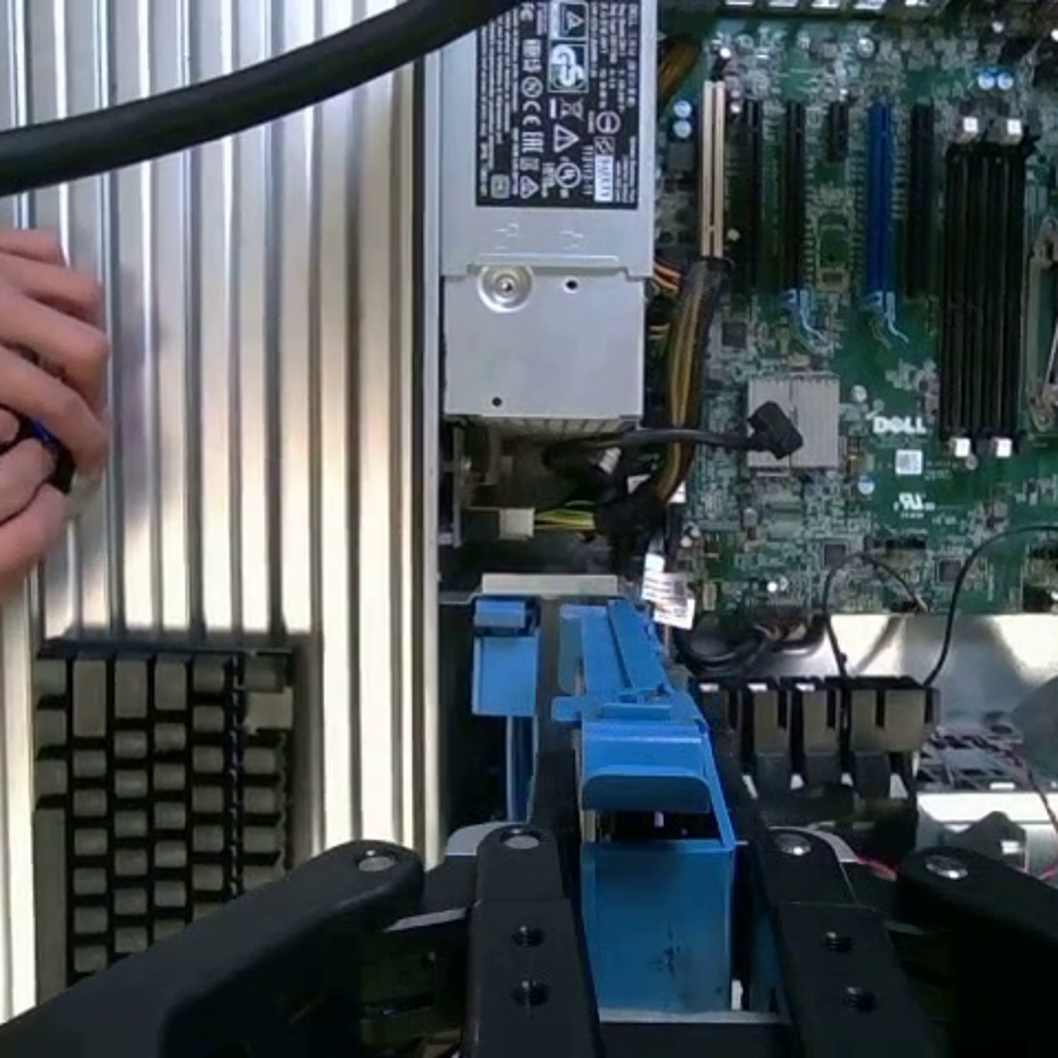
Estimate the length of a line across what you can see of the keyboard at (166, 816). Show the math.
True size ≈ 12.0 cm
Endpoints: (34, 816), (287, 816)
Size in the image = 287 - 34 = 253 px
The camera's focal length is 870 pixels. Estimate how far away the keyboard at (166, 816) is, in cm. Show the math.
Depth = focal length × true size / size in the image = 870 × 12.0 / 253 = 41.3 cm
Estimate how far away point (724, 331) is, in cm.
42.0
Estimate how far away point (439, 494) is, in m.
0.279
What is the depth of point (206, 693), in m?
0.408
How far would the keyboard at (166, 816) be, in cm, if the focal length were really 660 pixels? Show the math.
Depth = focal length × true size / size in the image = 660 × 12.0 / 253 = 31.3 cm
